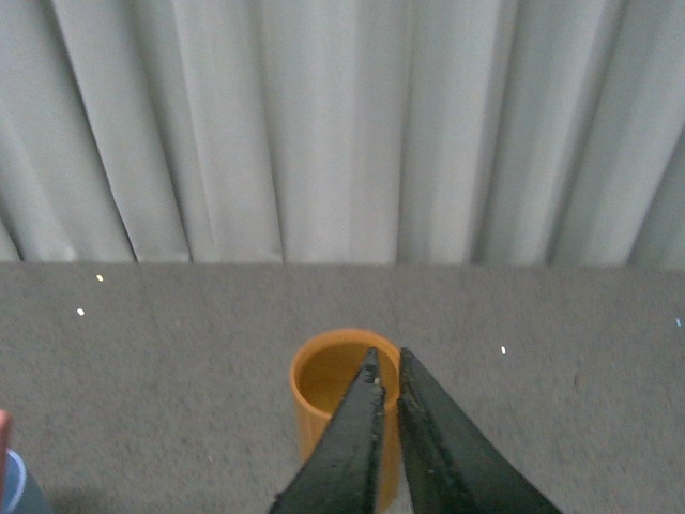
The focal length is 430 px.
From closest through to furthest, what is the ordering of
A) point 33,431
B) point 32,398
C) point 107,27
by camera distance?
1. point 33,431
2. point 32,398
3. point 107,27

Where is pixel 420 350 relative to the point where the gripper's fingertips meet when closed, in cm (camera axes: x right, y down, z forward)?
(7.9, 7.7, 38.1)

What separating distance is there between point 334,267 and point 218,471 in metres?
0.327

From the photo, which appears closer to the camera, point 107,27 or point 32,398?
point 32,398

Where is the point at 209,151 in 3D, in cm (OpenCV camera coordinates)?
(-16.7, -13.9, 53.3)

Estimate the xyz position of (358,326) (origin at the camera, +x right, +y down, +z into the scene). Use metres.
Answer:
(0.018, 0.077, 0.517)

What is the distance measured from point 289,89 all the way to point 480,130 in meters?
0.242

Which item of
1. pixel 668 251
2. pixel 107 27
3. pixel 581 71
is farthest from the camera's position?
pixel 668 251

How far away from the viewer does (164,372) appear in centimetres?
45.9

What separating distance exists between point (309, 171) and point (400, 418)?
0.521 meters

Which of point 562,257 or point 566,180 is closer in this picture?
point 566,180

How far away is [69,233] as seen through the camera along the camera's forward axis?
622 mm

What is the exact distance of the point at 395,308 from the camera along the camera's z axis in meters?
0.543

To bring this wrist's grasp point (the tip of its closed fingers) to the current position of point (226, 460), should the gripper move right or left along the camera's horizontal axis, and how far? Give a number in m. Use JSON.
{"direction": "left", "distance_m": 0.110}

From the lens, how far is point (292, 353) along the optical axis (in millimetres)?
479

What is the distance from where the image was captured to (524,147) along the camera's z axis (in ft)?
1.899

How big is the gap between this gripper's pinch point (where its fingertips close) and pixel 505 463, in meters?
0.040

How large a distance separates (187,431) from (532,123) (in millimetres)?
548

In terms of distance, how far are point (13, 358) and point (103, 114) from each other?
30.1cm

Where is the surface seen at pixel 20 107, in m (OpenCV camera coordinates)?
(-0.395, -0.190, 0.518)

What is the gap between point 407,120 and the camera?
0.553 meters

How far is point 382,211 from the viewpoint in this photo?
59.2 cm

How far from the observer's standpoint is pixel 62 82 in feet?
1.658

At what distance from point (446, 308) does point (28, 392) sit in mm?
478

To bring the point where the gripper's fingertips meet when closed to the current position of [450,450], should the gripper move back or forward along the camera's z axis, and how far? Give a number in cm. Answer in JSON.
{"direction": "back", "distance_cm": 3.3}

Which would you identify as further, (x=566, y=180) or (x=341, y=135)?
(x=566, y=180)

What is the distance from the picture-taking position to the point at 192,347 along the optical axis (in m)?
0.490
